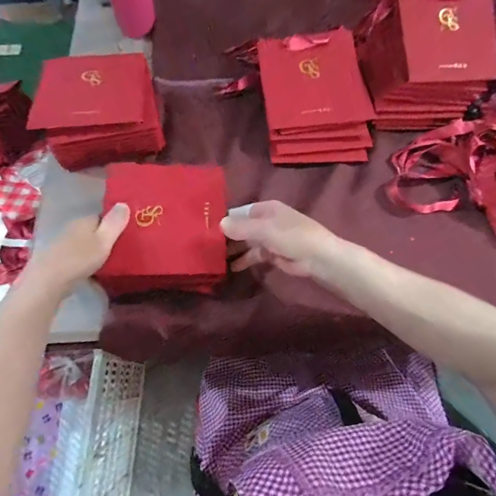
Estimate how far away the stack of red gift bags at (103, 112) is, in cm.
46.9
